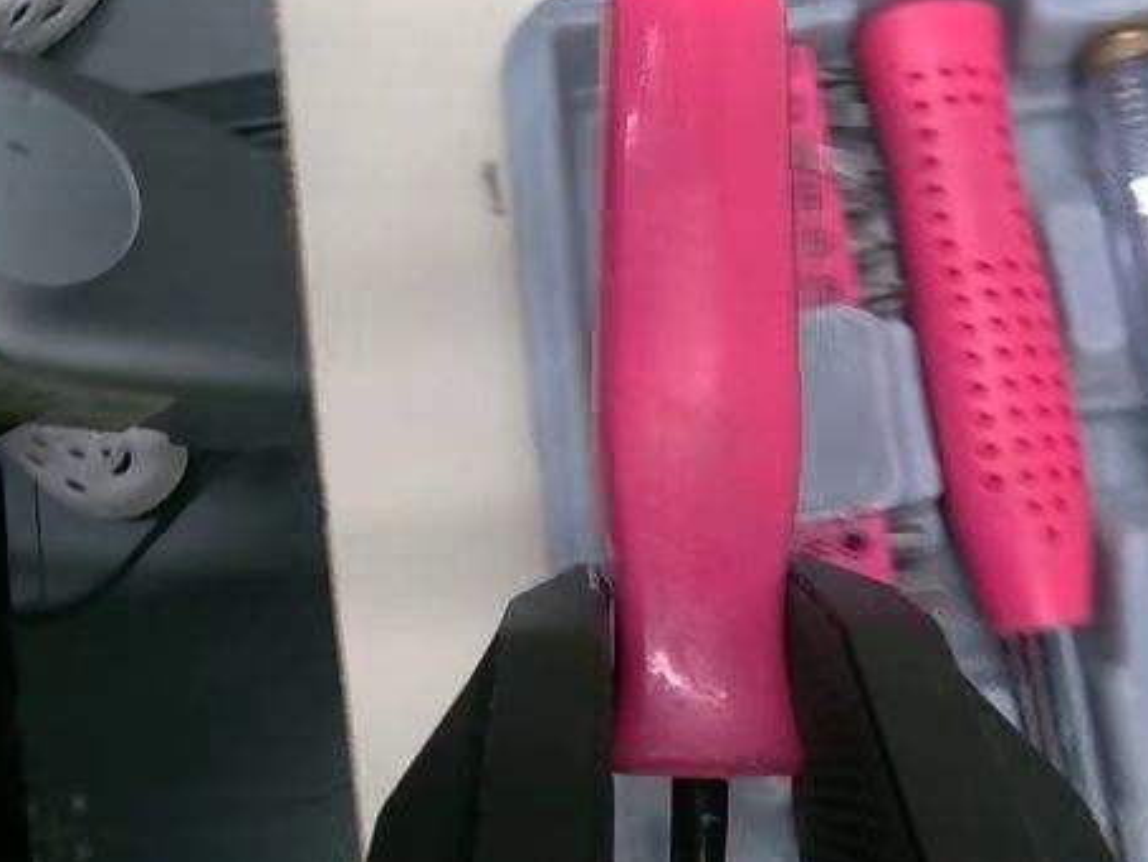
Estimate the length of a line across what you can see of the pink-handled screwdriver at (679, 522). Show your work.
True size ~ 1.7 cm
Edges: (608, 523), (793, 522)
Size in the image = sqrt((793 - 608)**2 + (523 - 522)**2) = 185 px
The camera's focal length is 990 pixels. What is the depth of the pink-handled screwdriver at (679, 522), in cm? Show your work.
Distance = focal length * true size / size in the image = 990 * 1.7 / 185 = 9.1 cm
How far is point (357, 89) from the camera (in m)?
0.177
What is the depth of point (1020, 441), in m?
0.143
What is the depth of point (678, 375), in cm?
9.1
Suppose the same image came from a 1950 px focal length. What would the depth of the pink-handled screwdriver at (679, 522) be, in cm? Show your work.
Distance = focal length * true size / size in the image = 1950 * 1.7 / 185 = 17.9 cm
